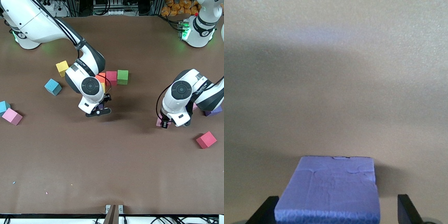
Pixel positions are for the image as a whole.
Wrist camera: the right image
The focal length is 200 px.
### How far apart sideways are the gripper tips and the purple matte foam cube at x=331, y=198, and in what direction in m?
left by 0.002 metres

